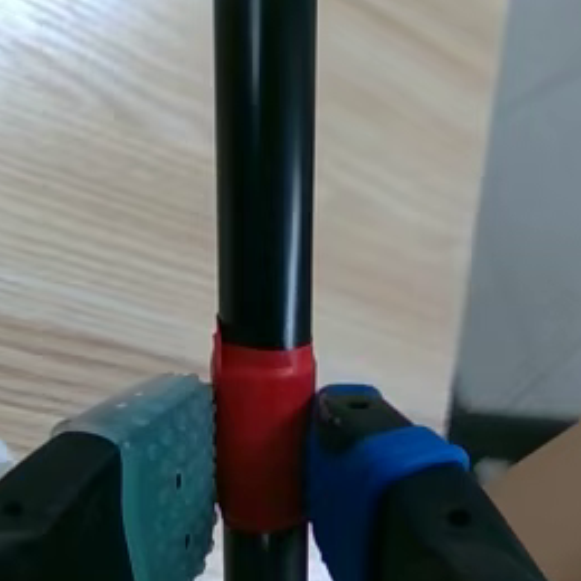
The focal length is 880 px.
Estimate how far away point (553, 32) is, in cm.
148.3
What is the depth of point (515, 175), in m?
1.422
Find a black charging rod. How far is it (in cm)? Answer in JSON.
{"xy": [264, 121], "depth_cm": 10.4}
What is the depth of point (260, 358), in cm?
11.4
